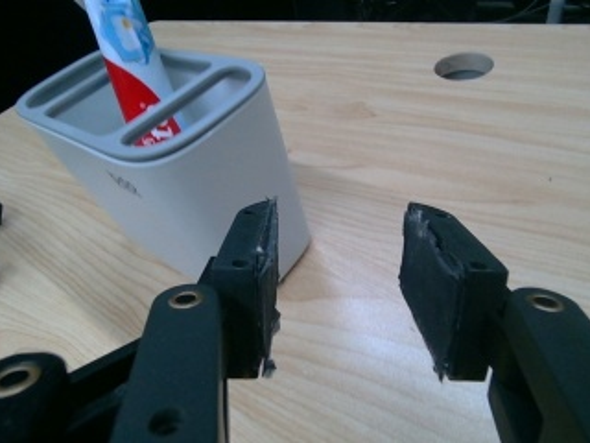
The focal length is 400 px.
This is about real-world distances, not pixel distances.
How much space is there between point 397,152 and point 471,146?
2.01 inches

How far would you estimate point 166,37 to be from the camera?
59.6 cm

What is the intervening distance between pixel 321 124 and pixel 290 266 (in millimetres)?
153

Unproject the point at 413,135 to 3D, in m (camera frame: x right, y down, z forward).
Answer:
(0.090, -0.065, 0.300)

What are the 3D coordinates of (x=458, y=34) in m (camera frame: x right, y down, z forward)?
(0.163, -0.187, 0.392)

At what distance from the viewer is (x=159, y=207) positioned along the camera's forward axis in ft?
0.58

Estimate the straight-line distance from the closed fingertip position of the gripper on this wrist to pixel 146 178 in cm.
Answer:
8.9

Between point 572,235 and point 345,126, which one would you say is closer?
point 572,235

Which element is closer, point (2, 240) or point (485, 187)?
point (485, 187)

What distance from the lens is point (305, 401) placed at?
0.617 ft

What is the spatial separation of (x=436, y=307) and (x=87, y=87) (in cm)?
22.2

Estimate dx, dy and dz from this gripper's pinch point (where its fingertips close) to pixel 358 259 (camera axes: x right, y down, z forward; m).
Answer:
(0.025, 0.016, 0.123)

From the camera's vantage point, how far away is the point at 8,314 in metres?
0.28

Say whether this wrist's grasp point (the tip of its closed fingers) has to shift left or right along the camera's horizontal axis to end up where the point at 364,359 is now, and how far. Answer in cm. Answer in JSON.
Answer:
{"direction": "right", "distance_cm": 2.1}

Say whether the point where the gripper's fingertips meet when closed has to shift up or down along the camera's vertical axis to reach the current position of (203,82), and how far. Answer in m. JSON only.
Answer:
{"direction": "up", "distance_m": 0.071}

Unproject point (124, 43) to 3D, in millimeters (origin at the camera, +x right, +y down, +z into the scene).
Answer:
(-81, -85, 193)

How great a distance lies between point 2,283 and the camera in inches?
12.01

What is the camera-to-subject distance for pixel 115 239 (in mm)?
306

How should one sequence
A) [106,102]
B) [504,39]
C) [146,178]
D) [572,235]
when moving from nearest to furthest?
[146,178] → [572,235] → [106,102] → [504,39]

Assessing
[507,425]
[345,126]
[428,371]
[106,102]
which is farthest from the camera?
[345,126]

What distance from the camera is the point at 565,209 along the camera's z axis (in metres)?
0.22

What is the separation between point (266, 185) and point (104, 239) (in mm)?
176

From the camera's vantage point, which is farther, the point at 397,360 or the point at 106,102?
the point at 106,102

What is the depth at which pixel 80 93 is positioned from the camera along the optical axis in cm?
22.2

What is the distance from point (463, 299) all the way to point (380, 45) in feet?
1.31

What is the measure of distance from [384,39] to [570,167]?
25.2cm

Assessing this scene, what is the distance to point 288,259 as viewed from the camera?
9.21 inches
